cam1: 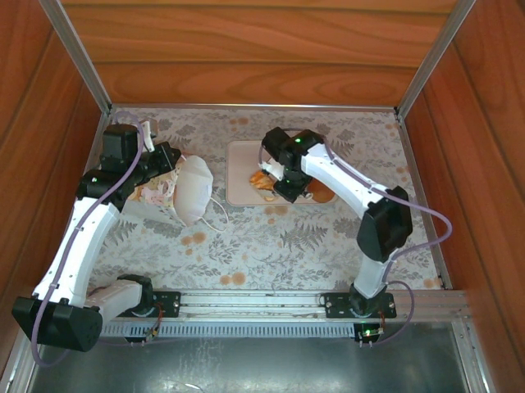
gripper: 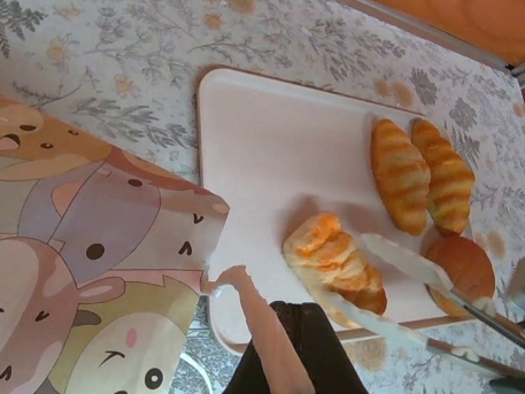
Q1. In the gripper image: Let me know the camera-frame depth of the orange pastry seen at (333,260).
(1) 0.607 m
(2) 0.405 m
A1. 2

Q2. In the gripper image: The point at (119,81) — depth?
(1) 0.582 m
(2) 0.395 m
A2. 2

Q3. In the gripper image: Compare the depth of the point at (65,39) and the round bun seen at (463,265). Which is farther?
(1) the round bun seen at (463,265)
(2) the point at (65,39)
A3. 1

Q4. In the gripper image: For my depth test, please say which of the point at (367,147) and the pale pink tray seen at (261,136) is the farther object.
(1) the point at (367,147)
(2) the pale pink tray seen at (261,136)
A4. 1

